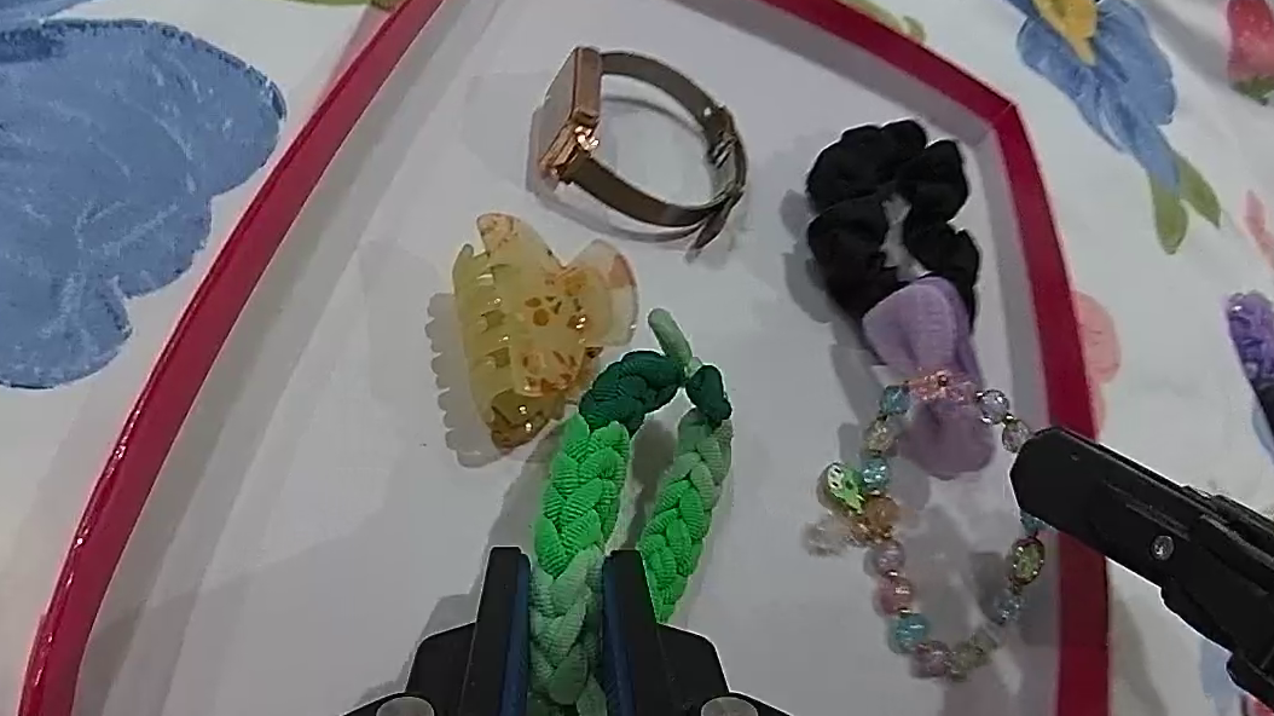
Input: If someone behind the camera can't find the black scrunchie, should I say check to the left or right of the amber hair clip?
A. left
B. right
Output: B
Input: To push the amber hair clip toward the black scrunchie, which side of the amber hair clip does my hand go on, left or right, from the camera's view?
A. left
B. right
Output: A
Input: Sweeping a ruler's edge bottom-to-top across the picture, which object does it meet first, the amber hair clip or the black scrunchie?
A. the amber hair clip
B. the black scrunchie
Output: A
Input: If the picture were mirrored top-to-bottom, would the gold watch then sit nearer the bottom edge than the amber hair clip?
A. no
B. yes
Output: B
Input: To drop the red-rimmed tray at column 259, row 266 out of the shot soonest, which way should the camera pan, right or left?
A. left
B. right
Output: B
Input: For someone being photographed and looking back at this camera, is the red-rimmed tray at column 259, row 266 on their right or left?
A. left
B. right
Output: B
